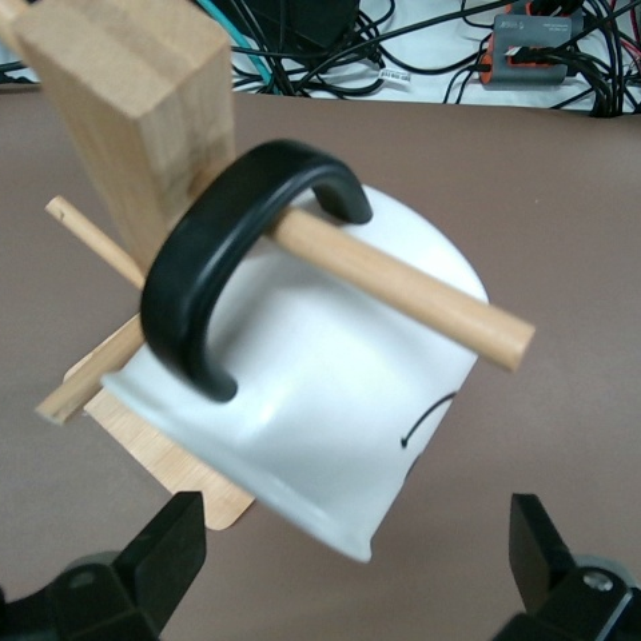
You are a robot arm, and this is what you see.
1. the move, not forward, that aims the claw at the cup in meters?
0.000 m to the left, 0.050 m up
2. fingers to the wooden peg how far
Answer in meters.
0.095 m
